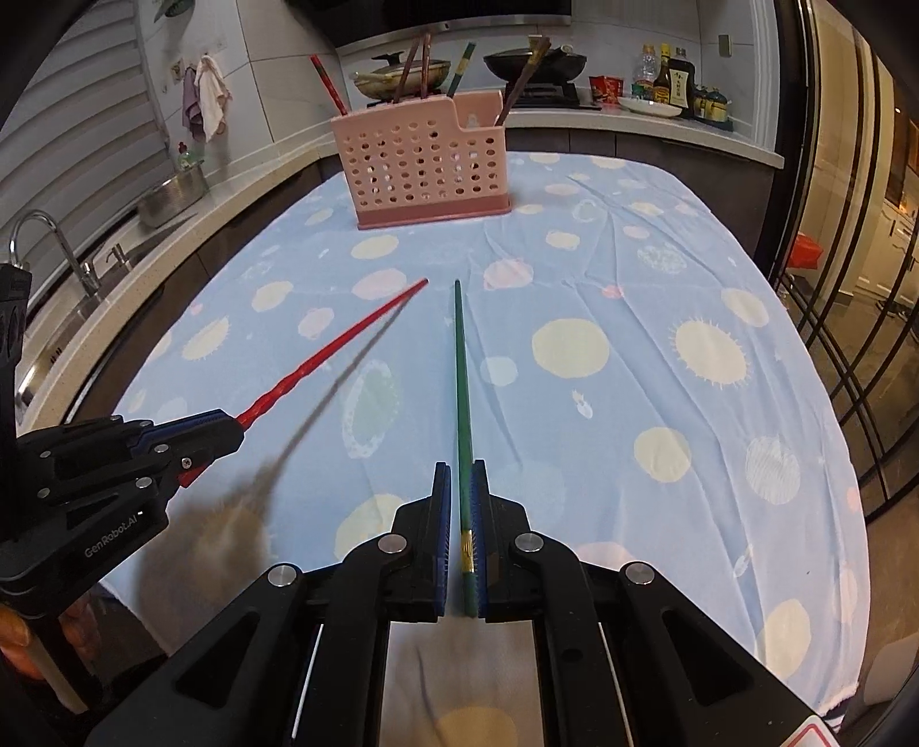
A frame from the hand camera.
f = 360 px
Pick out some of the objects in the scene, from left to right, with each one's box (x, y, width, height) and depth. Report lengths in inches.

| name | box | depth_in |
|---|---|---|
| pink plastic basket | [331, 90, 180, 139] | 12.7 |
| white plate | [619, 97, 63, 21] | 25.9 |

